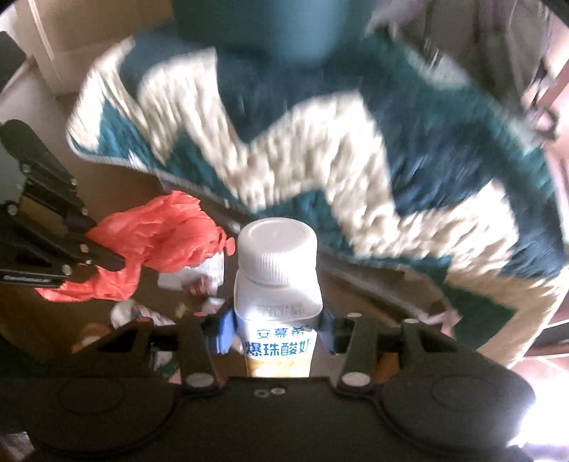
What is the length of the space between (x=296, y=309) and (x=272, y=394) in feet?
0.192

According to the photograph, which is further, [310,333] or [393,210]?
[393,210]

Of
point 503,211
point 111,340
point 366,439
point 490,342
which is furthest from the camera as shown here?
point 490,342

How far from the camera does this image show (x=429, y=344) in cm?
7.1

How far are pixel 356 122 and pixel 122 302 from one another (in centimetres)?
47.6

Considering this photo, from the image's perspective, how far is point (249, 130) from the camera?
203 millimetres

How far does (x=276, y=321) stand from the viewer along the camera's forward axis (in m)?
0.110

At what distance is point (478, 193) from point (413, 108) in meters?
0.095

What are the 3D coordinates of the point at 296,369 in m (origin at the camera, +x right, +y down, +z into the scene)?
(0.009, 0.069, 0.128)

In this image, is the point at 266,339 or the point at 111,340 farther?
the point at 266,339

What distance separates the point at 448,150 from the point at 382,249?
4.80 inches

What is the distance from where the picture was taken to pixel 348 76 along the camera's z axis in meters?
0.200

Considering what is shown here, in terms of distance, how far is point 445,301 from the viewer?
0.336 meters

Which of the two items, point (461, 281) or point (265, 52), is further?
point (461, 281)

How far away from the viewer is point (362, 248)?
0.895 ft

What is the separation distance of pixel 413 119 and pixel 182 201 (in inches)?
8.29

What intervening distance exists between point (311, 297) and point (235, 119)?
6.28 inches

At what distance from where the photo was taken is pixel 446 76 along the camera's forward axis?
24.0 centimetres

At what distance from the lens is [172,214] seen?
20.4 cm

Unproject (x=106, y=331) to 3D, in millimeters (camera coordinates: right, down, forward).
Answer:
(-339, 181, 409)

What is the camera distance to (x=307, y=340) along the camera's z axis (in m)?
0.118

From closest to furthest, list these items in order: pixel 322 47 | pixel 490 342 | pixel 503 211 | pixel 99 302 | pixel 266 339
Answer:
pixel 266 339, pixel 503 211, pixel 322 47, pixel 490 342, pixel 99 302

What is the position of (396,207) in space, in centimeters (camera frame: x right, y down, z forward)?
(9.6, -2.6, 20.0)
